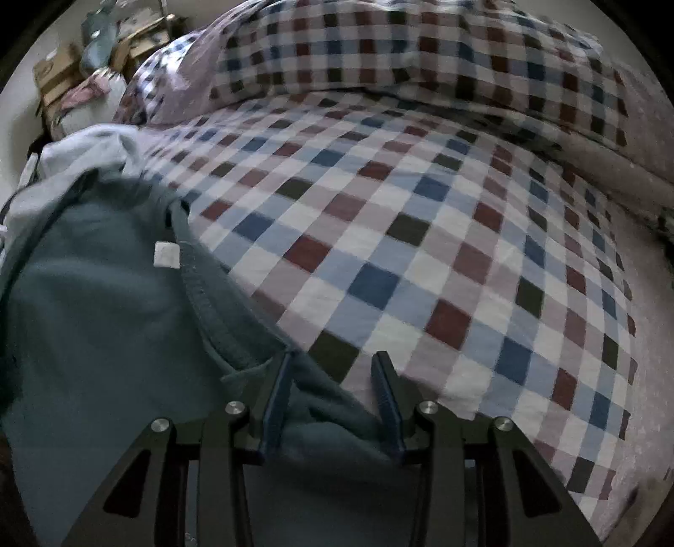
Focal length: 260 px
[request] Camera distance of the spot at (121, 283) (cm)? Number only.
[reply] 15.1
[request] Camera distance of the spot at (335, 493) (cm)? Number only.
[reply] 9.7
[request] Camera distance of the spot at (127, 353) (cm)? Number only.
[reply] 12.8
[request] Camera distance of the spot at (241, 240) (cm)? Number only.
[reply] 17.5
[request] Camera distance of the spot at (499, 280) (cm)? Number only.
[reply] 14.6
[request] Camera distance of the spot at (150, 300) (cm)? Number only.
[reply] 14.8
[request] Work out how far the spot at (500, 391) is from the camera's viewpoint. Measure in cm. Number only.
[reply] 11.5
[request] Let me check the distance from the spot at (121, 283) to the spot at (499, 280). Measure in cm. Number only.
[reply] 27.4
